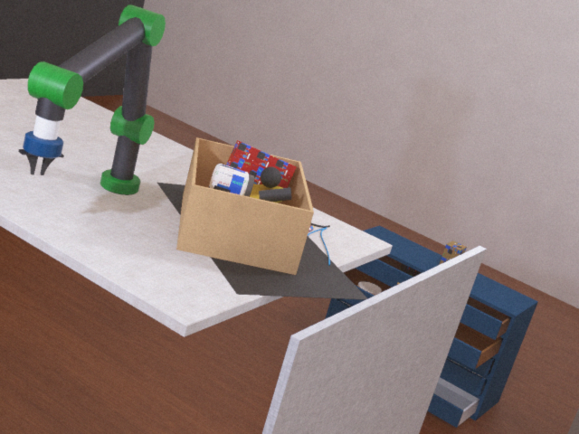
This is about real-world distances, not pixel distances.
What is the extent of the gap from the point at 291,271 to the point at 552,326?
120.88 inches

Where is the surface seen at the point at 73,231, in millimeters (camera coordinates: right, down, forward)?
(-510, 33, 2156)

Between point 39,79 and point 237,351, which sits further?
point 237,351

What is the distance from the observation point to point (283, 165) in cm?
248.1

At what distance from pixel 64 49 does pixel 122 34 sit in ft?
14.57

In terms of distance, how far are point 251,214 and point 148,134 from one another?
1.450 ft

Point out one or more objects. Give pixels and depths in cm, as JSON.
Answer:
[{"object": "cylinder", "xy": [276, 194], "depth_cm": 229.7}, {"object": "box", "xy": [259, 163], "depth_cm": 246.9}]

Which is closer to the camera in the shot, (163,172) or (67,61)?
(67,61)

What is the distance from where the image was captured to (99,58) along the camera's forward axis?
2076 millimetres

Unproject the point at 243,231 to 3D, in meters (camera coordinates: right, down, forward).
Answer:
(-0.110, 0.036, 2.202)

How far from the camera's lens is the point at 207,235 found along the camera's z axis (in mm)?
2199

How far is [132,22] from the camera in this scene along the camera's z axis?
2222 millimetres

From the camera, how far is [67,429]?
118.51 inches

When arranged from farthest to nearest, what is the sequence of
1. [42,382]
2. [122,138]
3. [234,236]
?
1. [42,382]
2. [122,138]
3. [234,236]

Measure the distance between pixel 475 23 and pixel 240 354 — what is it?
2705 mm

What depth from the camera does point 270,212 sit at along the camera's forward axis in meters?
2.19

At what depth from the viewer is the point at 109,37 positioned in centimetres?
213.8

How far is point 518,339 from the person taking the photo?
3.80m
